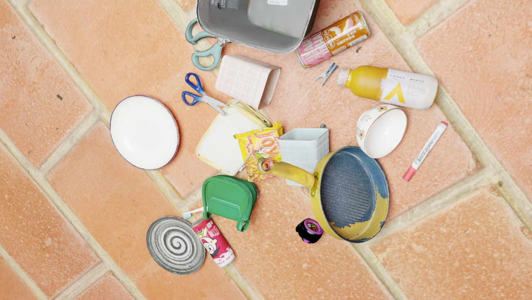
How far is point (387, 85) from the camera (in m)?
0.731
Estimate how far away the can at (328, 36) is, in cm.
77.2
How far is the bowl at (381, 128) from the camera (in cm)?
78.6
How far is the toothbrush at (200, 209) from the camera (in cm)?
97.1
